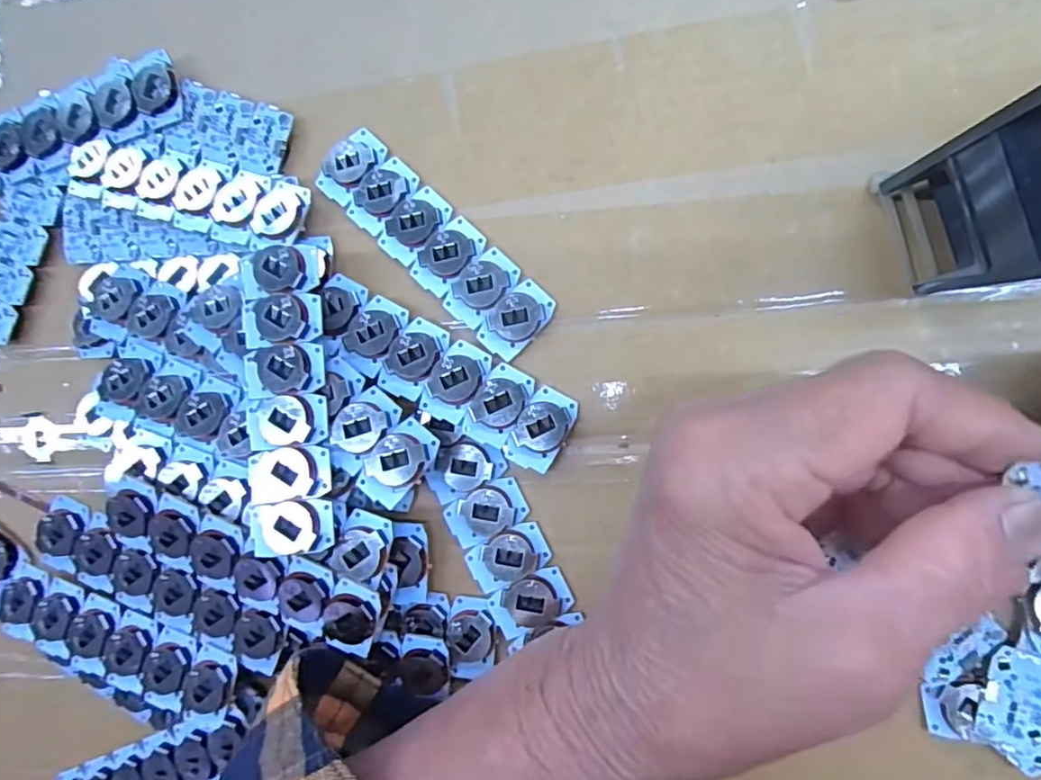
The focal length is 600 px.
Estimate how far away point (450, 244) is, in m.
0.225
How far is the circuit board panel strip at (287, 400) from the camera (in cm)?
20.8
